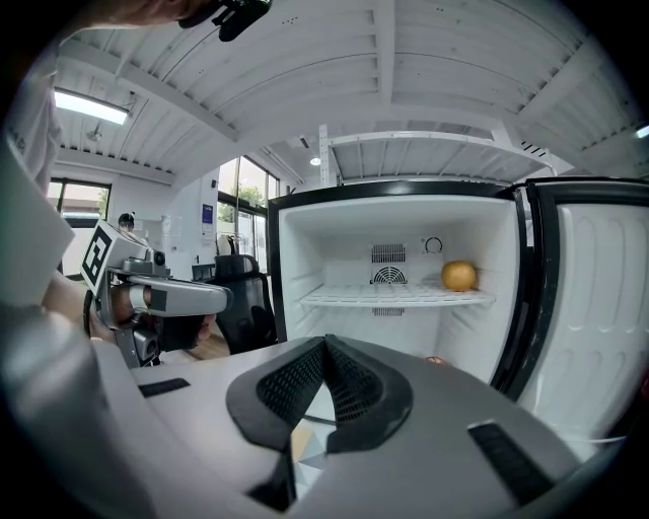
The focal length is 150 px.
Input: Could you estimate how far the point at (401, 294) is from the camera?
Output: About 268 mm
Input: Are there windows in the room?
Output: Yes, there are.
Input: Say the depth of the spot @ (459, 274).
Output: About 222 mm
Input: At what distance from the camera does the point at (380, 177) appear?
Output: About 1260 mm
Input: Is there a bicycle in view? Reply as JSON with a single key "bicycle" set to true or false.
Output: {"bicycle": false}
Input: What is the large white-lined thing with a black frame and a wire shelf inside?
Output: It is a refrigerator.
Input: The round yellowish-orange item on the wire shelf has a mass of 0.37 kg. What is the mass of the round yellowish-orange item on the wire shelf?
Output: Its mass is 0.37 kg.
